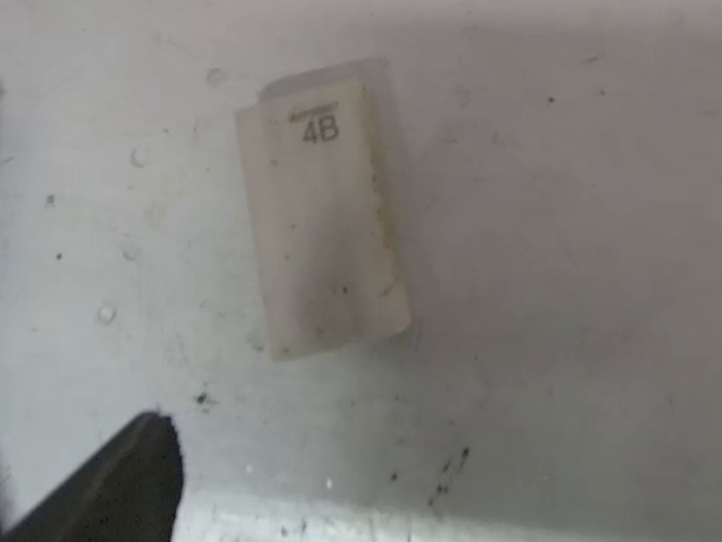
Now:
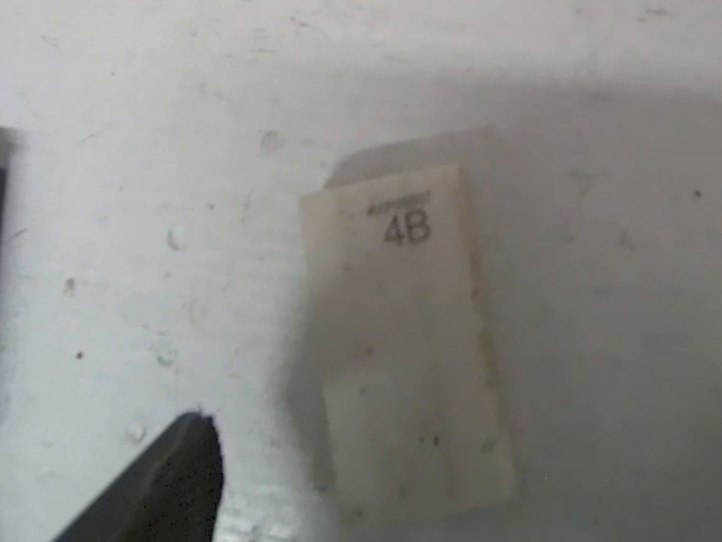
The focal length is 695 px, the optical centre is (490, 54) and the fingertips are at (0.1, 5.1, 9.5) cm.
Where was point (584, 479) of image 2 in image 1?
[467, 323]
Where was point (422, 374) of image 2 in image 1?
[334, 240]
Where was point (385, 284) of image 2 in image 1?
[303, 174]
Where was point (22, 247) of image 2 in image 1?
[9, 172]
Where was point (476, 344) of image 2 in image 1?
[376, 216]
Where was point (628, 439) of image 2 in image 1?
[502, 290]
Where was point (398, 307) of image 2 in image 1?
[313, 191]
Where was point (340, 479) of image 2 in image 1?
[270, 326]
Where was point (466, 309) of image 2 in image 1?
[367, 190]
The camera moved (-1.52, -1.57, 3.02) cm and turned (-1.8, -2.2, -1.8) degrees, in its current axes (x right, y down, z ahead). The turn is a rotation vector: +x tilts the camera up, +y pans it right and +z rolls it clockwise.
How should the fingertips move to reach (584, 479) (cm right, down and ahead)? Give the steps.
Match in image 1: (467, 323)
Lens distortion: small
With the camera's turn undone = (467, 323) rotated by (1.8, 2.2, 1.8) degrees = (486, 298)
Shift in y = 298 - 479 = -181 px
Pixels from centre = 298 - 54 = 244 px
Depth = (focal length * move down - pixels from centre * move ahead) / shift = (695 * (-1.57) - 244 * 3.02) / (-181) = (-1091.15 - 736.88) / (-181) = -1828.03 / (-181) = 10.1 cm
Right of the camera ~ 1.4 cm
Down from the camera ~ 5.8 cm
From the fingertips = (right, down, depth) - fingertips = (1.4, 5.8, 10.1) - (0.1, 5.1, 9.5) = (1.3, 0.7, 0.6) cm
Would the fingertips close on that exact spot? yes
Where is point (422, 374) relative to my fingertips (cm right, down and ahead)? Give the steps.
Match in image 1: (334, 240)
Lens distortion: small
With the camera's turn undone = (334, 240) rotated by (1.8, 2.2, 1.8) degrees = (358, 211)
Shift in y = 211 - 374 = -163 px
Pixels from centre = 211 - 54 = 157 px
Depth = (focal length * move down - pixels from centre * move ahead) / shift = (695 * (-1.57) - 157 * 3.02) / (-163) = (-1091.15 - 474.14) / (-163) = -1565.29 / (-163) = 9.6 cm
Right of the camera ~ -0.9 cm
Down from the camera ~ 4.1 cm
From the fingertips = (right, down, depth) - fingertips = (-0.9, 4.1, 9.6) - (0.1, 5.1, 9.5) = (-1.0, -1.0, 0.1) cm
Would the fingertips close on that exact spot? yes
